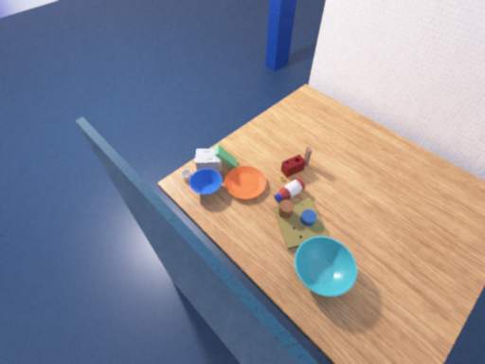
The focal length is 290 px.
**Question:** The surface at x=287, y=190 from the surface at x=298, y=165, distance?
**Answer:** 12.1 centimeters

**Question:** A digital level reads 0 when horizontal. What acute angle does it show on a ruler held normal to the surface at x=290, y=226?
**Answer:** 89°

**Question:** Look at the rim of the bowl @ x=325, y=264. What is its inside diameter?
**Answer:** 16.4 centimeters

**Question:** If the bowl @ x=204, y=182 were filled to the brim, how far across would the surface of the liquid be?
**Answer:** 10.7 centimeters

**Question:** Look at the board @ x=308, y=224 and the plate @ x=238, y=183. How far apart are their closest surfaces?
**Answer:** 6.3 centimeters

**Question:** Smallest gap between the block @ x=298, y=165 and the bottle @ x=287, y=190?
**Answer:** 3.8 centimeters

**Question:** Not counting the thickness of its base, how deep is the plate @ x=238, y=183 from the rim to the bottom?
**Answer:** 1.3 centimeters

